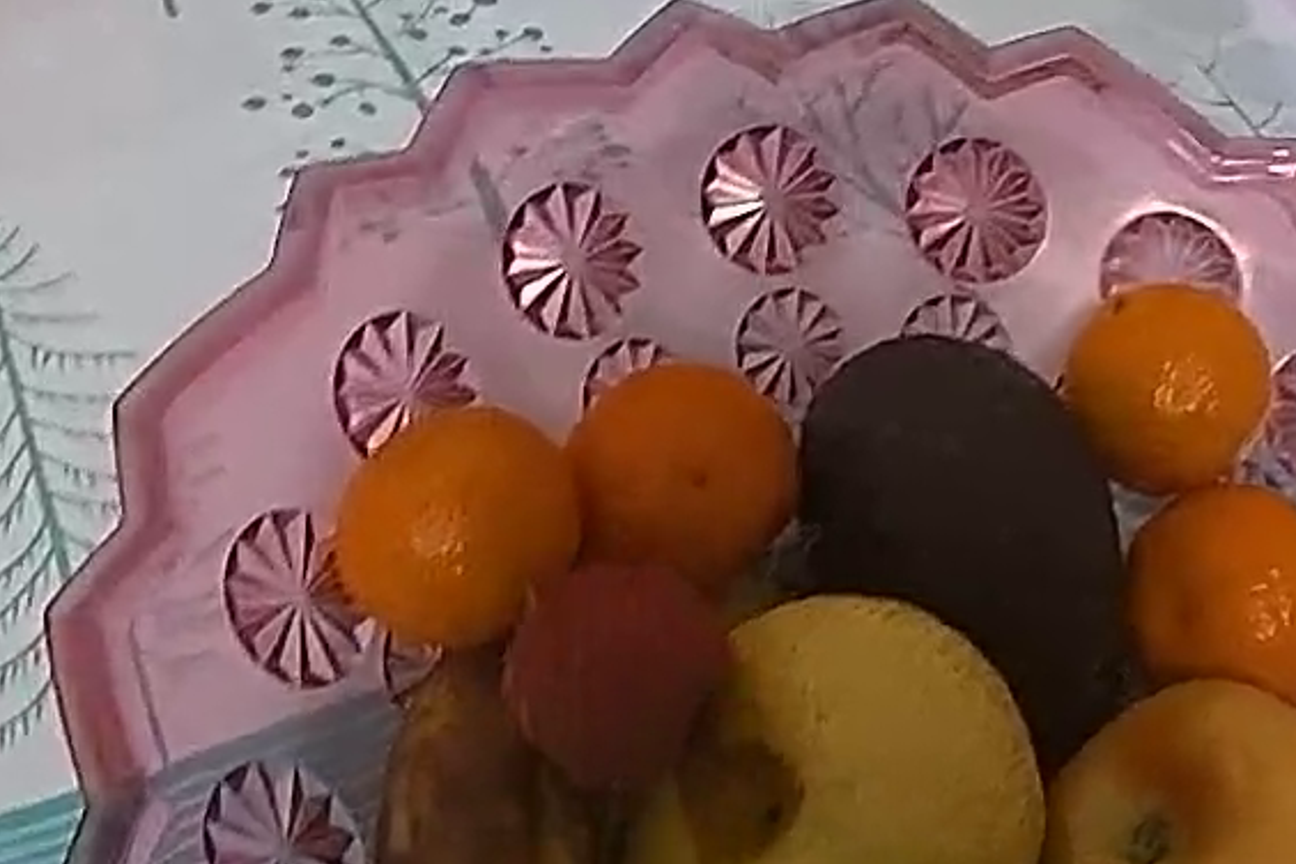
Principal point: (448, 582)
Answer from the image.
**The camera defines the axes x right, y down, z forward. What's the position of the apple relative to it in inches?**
(4.4, 1.5, 7.2)

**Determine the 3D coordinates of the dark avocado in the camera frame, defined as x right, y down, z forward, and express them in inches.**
(3.4, -0.7, 8.8)

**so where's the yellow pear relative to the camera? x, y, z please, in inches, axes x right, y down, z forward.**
(2.1, 1.3, 7.4)

